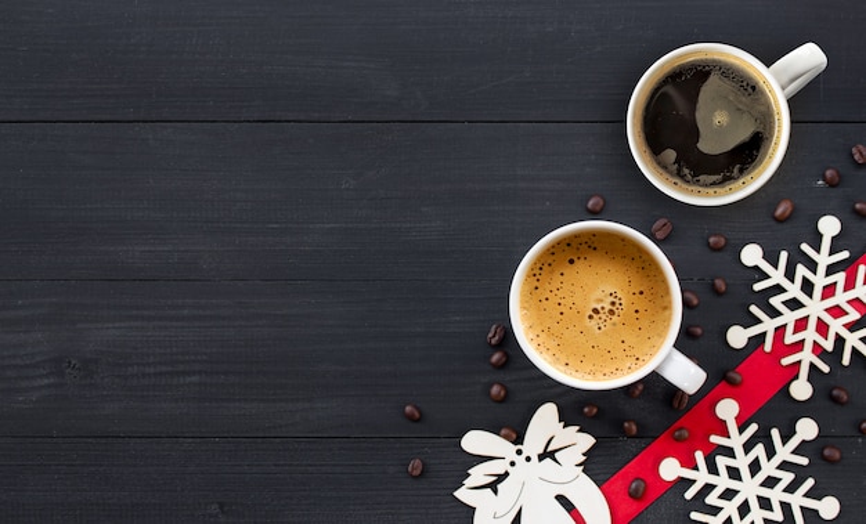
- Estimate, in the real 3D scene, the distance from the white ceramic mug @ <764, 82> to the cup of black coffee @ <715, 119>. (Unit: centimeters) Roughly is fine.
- 3 cm.
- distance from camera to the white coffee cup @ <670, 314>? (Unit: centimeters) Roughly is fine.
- 78 cm.
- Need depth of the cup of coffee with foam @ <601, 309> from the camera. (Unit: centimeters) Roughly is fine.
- 79 cm.
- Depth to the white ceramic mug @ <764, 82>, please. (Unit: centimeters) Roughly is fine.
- 79 cm.
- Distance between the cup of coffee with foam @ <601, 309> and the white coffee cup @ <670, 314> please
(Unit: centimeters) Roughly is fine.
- 3 cm.
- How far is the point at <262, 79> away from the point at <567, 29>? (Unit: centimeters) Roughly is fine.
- 16 cm.
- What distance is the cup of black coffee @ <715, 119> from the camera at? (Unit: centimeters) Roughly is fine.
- 79 cm.
